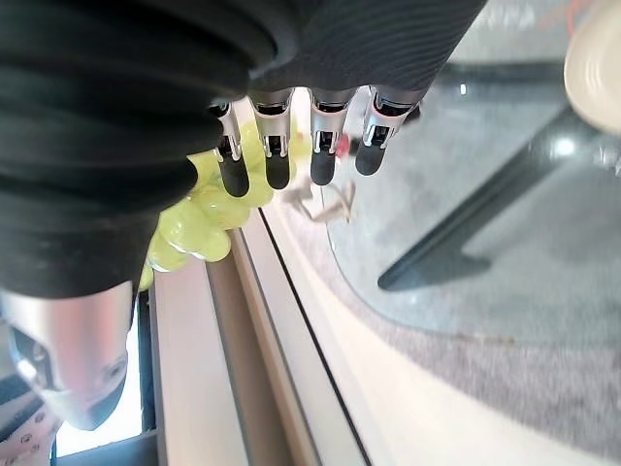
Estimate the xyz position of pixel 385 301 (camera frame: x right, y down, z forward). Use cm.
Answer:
(21.0, 12.4, 73.2)

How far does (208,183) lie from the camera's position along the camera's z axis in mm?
181

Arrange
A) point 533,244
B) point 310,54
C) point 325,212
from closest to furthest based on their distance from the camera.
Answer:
point 310,54 < point 533,244 < point 325,212

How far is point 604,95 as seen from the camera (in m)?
0.339

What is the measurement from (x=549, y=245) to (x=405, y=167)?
0.928 ft

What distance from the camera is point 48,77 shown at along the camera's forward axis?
0.038 m

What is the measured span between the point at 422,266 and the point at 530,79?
34.7 cm

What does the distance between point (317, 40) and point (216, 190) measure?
12.3 centimetres

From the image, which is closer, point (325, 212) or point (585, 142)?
point (585, 142)

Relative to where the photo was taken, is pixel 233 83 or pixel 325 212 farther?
pixel 325 212

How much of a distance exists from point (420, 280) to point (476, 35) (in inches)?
17.22

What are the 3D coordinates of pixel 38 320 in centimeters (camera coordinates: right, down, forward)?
(-4.3, 1.2, 5.0)

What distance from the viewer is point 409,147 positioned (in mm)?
607

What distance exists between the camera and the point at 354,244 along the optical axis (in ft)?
2.575

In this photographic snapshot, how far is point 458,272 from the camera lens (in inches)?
22.55

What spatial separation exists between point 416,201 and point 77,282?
633 millimetres

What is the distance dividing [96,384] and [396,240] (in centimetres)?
66.4

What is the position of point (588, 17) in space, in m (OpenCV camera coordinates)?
(0.340, -0.273, 0.345)

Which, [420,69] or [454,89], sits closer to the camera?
[420,69]

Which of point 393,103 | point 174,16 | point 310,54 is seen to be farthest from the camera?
point 393,103

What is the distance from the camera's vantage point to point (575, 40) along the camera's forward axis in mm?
350

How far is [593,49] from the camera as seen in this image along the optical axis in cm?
34.4

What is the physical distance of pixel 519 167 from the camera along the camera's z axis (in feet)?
1.487
